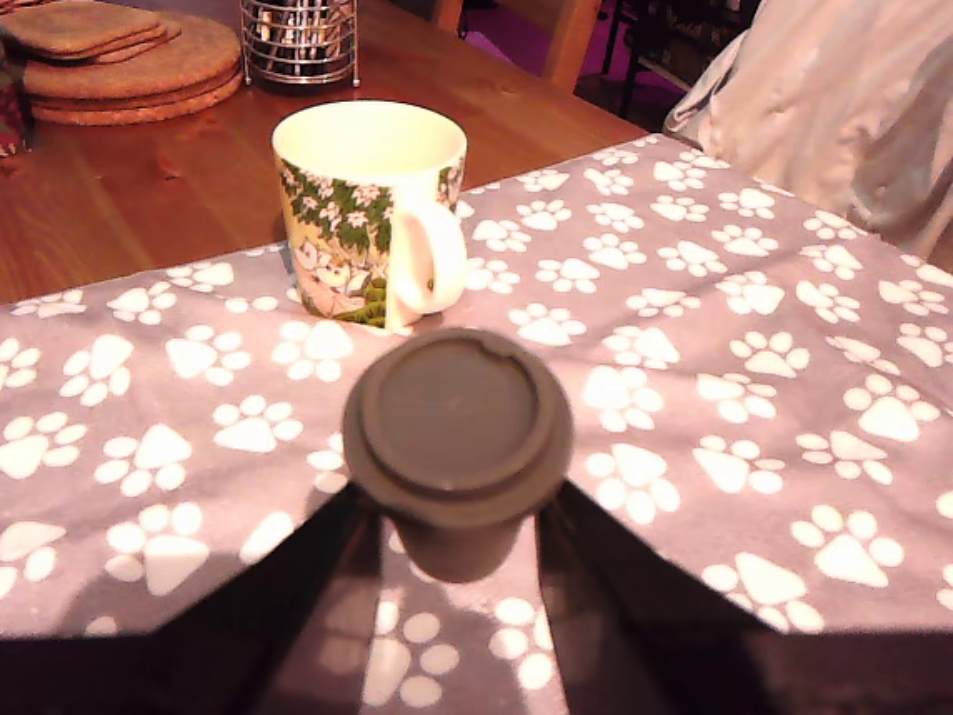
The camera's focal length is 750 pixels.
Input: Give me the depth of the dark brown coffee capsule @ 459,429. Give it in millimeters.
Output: 111 mm from the camera.
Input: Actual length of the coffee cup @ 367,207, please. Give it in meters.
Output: That's around 0.107 m.
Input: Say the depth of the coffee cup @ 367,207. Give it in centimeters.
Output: Around 29.9 cm.
